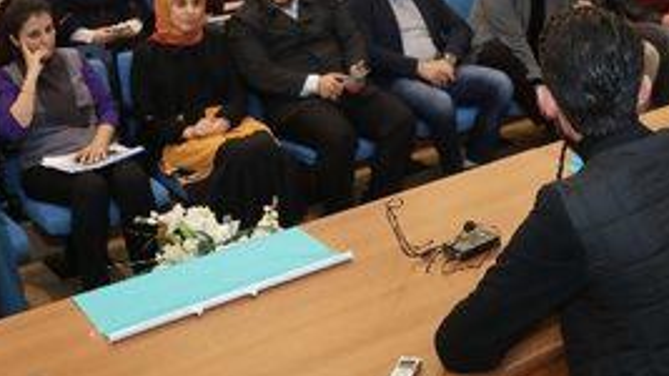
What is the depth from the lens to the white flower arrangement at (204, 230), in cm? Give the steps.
Edges: (156, 240), (276, 205)
Actual size across the line of sight ≈ 30.7 cm
Size in pixels = √((276 - 156)² + (240 - 205)²) = 125 px
Focal length ≈ 1250 px
Distance from the camera = focal length × actual size / size in pixels = 1250 × 30.7 / 125 = 307.0 cm
